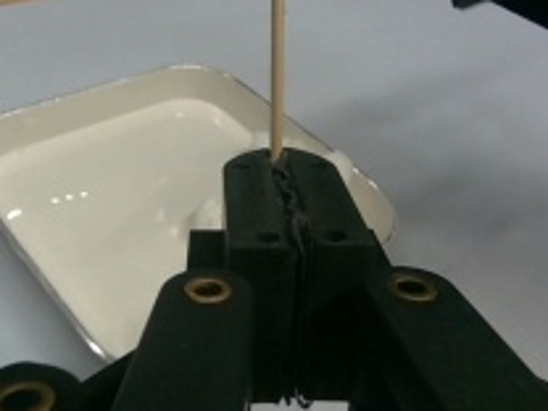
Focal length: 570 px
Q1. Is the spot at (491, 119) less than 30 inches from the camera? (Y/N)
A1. Y

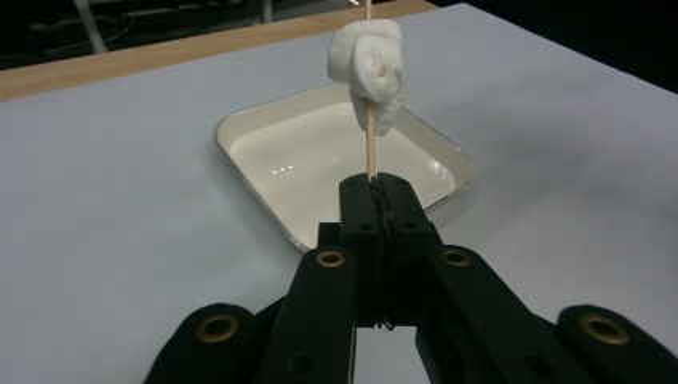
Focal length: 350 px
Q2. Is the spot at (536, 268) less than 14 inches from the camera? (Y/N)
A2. Y

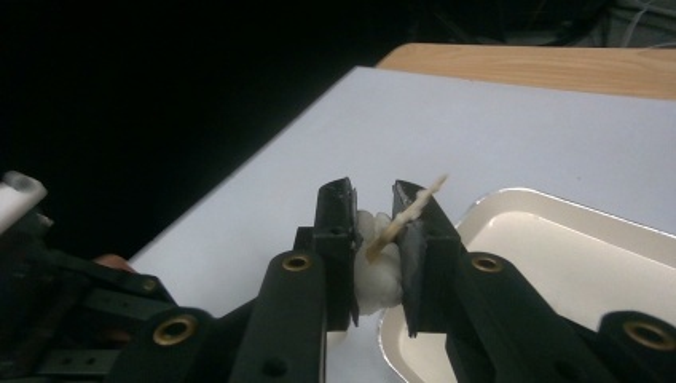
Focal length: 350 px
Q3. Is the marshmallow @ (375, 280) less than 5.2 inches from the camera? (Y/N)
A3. Y

